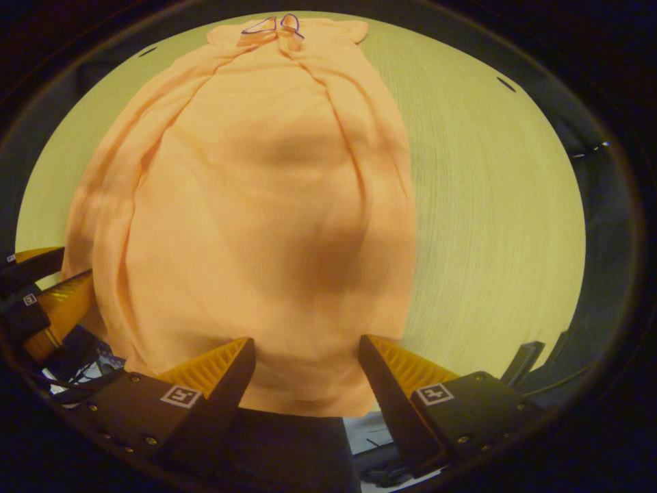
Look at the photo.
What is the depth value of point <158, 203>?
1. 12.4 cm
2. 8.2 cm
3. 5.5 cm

1

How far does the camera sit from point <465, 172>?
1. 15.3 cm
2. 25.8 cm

1

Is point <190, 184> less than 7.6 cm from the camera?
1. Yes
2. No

2

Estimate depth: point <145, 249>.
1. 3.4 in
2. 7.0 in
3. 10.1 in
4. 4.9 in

4

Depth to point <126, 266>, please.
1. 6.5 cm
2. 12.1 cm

2

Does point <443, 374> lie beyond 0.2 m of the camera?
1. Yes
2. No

2

